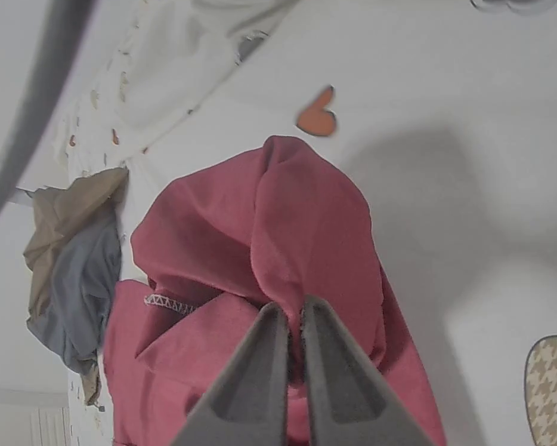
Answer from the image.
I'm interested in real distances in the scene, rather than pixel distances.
Please give distance of point (177, 119) from point (299, 25). 24.8 cm
Need to know if point (408, 135) is further from the camera than point (177, 119). Answer yes or no. No
Can you tell me which is farther away, point (299, 25) or point (552, 332)? Point (299, 25)
Which one is deeper in the image, point (418, 369) or point (378, 11)? Point (378, 11)
Estimate the camera's range to point (84, 272). 49.6 cm
